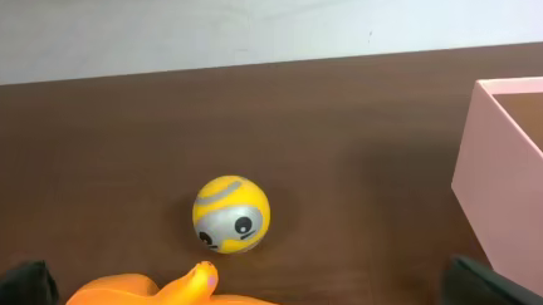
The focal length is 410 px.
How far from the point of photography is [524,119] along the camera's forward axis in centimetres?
31.3

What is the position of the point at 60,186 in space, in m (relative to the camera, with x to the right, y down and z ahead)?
(-0.213, 0.034, 0.402)

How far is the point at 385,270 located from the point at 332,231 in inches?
2.00

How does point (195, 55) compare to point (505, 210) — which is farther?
point (195, 55)

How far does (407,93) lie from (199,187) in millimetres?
285

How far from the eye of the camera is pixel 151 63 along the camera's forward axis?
0.613 meters

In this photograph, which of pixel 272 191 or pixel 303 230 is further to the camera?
pixel 272 191

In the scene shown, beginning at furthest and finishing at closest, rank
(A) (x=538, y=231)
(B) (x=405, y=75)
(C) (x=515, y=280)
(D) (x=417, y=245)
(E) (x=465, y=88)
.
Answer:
(B) (x=405, y=75) > (E) (x=465, y=88) > (D) (x=417, y=245) > (C) (x=515, y=280) > (A) (x=538, y=231)

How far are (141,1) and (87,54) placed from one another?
4.88 inches

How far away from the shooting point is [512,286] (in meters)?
0.078

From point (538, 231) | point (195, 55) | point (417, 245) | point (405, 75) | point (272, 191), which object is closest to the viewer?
point (538, 231)

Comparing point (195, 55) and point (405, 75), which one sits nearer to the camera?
point (405, 75)

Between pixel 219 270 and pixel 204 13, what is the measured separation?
0.396m

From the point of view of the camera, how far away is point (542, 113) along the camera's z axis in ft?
1.014

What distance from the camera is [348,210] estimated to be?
0.350 metres

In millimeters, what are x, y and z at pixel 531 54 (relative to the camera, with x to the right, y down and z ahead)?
(359, -136, 575)

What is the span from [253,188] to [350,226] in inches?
3.39

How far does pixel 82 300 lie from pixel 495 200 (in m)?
0.267

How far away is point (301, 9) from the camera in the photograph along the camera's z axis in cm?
57.4

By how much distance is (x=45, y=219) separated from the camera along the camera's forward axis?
36.5cm

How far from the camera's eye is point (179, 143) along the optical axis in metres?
0.452

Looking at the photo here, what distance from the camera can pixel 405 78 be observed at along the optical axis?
54.3 cm

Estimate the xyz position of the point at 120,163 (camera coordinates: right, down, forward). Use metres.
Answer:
(-0.162, 0.012, 0.428)
